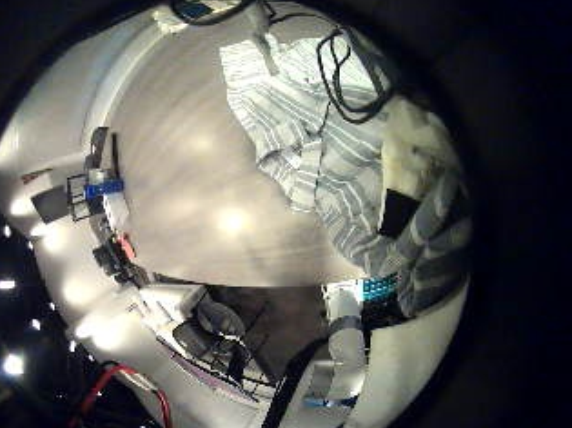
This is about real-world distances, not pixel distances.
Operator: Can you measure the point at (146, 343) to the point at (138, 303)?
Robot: 225.5 centimetres
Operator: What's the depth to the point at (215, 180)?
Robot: 31.2 centimetres
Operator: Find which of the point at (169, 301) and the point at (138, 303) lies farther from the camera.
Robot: the point at (138, 303)
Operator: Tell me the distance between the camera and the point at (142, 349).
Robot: 106.1 centimetres
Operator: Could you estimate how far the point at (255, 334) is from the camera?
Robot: 154.6 centimetres
